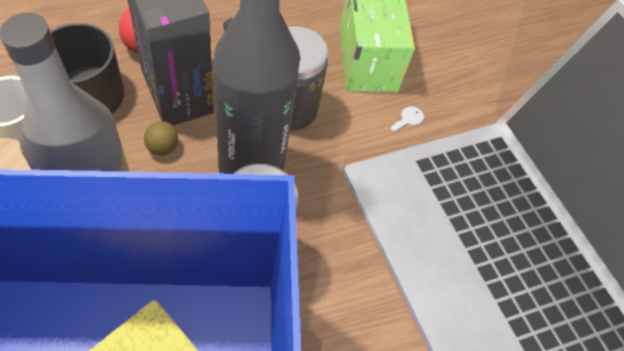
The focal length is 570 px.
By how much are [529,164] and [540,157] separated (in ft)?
0.054

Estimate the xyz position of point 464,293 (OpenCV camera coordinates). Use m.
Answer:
(0.147, 0.116, 0.597)

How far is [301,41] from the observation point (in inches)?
24.16

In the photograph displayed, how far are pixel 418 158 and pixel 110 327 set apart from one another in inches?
14.94

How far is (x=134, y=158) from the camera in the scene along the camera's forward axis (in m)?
0.641

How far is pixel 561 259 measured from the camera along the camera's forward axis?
63.0 centimetres

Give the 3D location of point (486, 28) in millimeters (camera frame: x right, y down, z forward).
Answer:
(234, -201, 809)

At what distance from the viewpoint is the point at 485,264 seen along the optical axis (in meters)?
0.616

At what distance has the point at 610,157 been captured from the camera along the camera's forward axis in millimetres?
603

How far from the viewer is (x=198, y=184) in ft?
1.302

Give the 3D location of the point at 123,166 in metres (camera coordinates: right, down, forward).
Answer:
(-0.162, -0.008, 0.473)

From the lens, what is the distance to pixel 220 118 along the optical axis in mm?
540

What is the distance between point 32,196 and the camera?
400 mm

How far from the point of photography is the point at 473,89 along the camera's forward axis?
0.751 m
